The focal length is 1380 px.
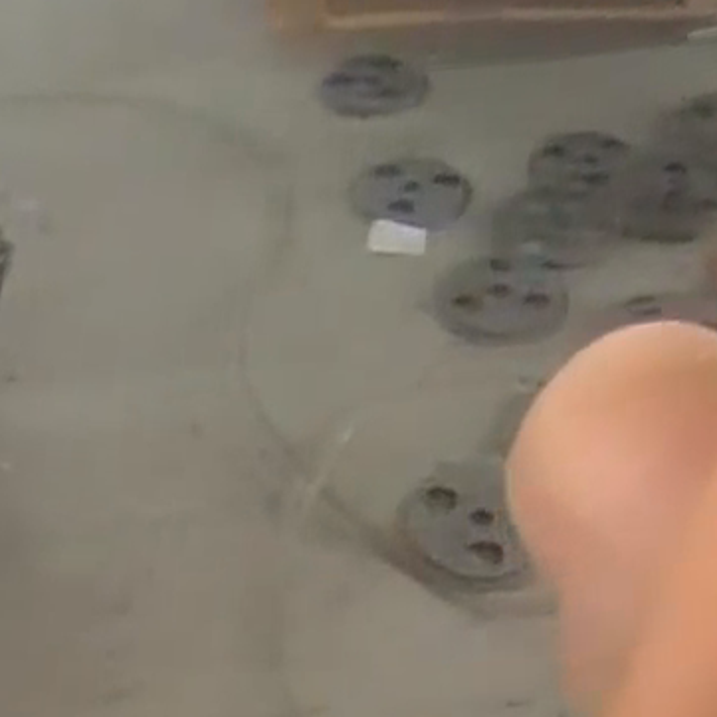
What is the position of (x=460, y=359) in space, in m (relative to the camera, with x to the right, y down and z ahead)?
(0.091, 0.000, 1.244)

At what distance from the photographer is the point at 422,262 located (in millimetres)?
1315

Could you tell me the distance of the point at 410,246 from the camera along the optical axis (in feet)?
4.40

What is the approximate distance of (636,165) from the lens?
1.39m

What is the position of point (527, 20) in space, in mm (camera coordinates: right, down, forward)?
(199, -397, 1611)

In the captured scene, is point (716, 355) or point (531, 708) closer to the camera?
point (716, 355)

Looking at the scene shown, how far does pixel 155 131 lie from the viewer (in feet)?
5.03

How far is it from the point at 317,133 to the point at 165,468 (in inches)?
19.17

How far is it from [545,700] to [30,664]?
0.37 metres

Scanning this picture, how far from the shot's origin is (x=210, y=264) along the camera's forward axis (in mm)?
1492

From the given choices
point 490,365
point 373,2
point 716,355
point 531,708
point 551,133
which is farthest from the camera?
point 373,2

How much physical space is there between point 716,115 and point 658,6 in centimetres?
21.8

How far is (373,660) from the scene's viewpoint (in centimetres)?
102.0

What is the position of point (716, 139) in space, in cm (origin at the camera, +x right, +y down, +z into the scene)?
(36.6, -22.4, 141.5)

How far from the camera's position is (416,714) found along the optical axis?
0.99 meters

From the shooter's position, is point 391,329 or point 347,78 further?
point 347,78

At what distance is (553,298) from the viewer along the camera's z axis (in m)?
1.27

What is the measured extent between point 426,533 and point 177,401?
0.26m

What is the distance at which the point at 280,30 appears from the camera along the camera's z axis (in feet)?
5.57

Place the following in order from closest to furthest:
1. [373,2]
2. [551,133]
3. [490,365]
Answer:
[490,365]
[551,133]
[373,2]

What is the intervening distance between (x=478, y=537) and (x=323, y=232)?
1.303 feet

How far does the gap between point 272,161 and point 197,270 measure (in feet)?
0.47

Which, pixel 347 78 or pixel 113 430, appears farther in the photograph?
pixel 347 78
